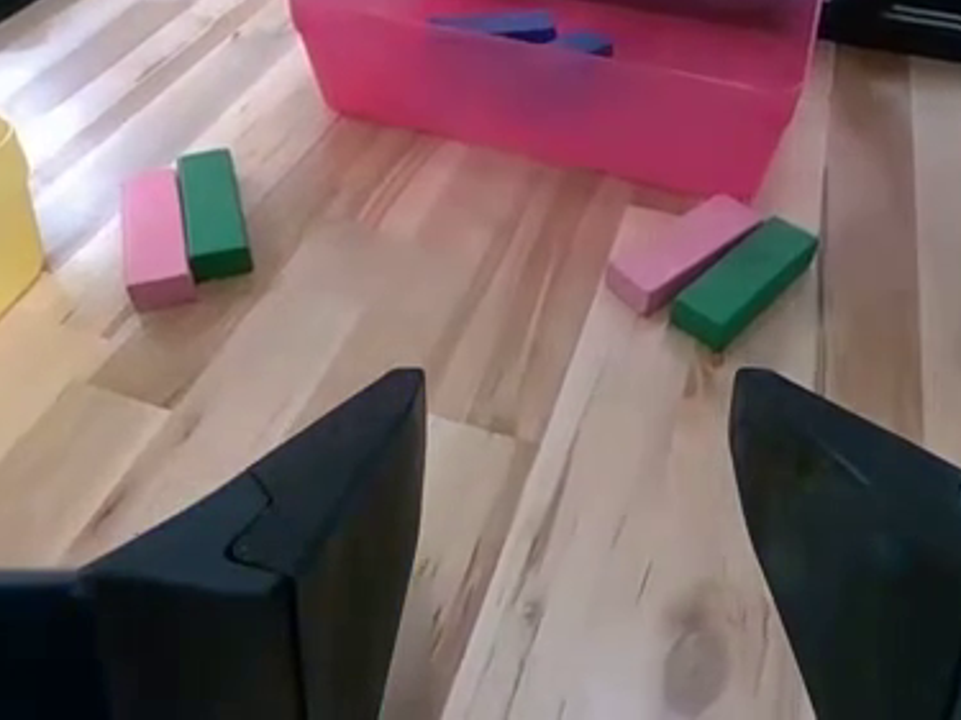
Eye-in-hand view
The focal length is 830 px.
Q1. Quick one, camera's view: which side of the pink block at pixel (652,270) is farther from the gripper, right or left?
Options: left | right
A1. right

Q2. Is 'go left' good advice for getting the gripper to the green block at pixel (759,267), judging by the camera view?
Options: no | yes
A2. no

